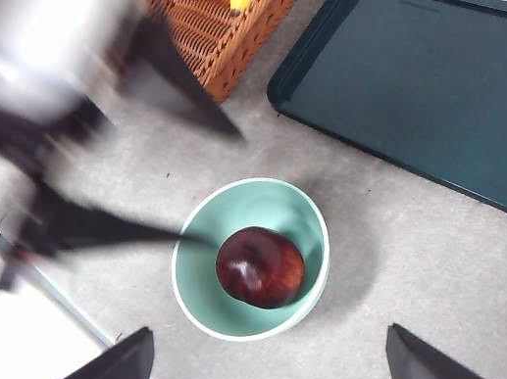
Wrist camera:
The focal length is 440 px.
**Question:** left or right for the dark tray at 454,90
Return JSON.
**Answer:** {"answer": "right"}

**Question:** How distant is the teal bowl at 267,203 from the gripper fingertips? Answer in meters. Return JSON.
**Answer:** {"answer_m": 0.237}

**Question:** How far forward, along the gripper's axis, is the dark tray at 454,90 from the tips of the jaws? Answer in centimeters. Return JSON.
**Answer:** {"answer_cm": 26.7}

